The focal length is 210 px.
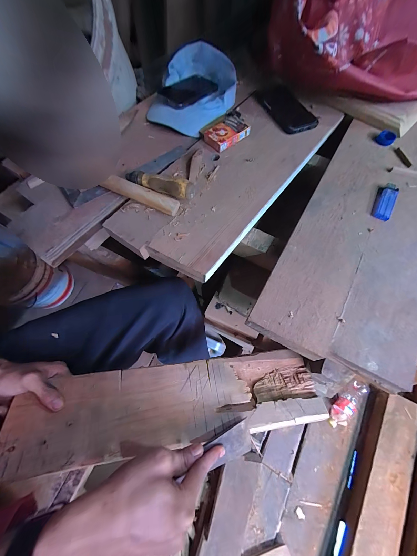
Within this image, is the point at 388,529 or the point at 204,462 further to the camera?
the point at 388,529

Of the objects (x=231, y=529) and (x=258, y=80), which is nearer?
(x=258, y=80)

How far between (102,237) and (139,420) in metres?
0.485

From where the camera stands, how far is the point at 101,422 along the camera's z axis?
11.93 inches

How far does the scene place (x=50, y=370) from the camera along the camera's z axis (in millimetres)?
345

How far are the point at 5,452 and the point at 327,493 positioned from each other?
3.224 ft

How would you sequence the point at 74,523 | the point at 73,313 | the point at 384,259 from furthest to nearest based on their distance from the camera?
1. the point at 73,313
2. the point at 384,259
3. the point at 74,523

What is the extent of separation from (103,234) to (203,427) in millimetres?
539

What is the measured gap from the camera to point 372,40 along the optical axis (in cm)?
42.5

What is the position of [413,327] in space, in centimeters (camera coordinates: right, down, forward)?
(29.0, 7.0, 30.1)

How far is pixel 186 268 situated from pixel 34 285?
0.776 meters

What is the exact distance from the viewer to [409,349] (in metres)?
0.290

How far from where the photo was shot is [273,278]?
1.102 ft

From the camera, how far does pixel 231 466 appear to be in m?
0.720

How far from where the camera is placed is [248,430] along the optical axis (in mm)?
312

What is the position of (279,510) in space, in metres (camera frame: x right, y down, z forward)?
(0.246, 0.806, 0.740)

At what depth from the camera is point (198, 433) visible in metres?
0.306

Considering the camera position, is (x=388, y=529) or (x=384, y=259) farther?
(x=388, y=529)

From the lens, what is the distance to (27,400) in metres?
0.311

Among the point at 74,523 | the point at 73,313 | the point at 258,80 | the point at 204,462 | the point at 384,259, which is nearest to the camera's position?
the point at 74,523

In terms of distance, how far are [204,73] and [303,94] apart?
0.247m

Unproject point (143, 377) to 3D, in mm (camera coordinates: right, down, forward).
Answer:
(-107, 165, 353)

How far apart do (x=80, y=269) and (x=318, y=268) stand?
109.4cm
